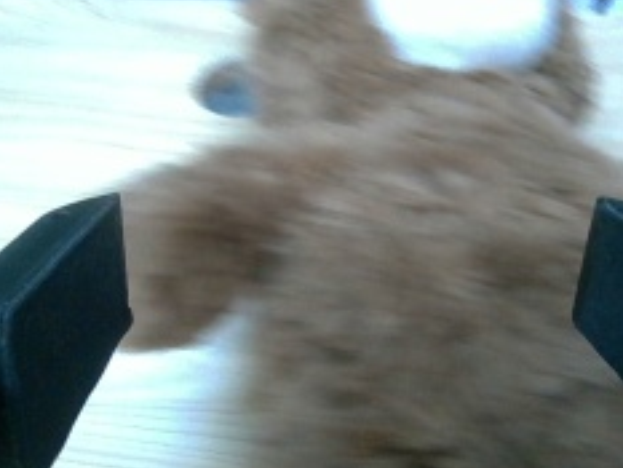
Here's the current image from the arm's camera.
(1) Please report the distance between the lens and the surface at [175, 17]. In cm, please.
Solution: It's 36.5cm away.
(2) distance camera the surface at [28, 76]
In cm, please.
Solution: Around 33.9cm.
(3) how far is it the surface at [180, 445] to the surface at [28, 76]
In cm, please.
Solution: ~24.6cm
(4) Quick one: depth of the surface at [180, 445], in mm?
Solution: Estimated at 214mm.
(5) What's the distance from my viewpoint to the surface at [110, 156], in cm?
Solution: Depth: 29.7cm.
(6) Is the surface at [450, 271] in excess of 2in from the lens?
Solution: yes
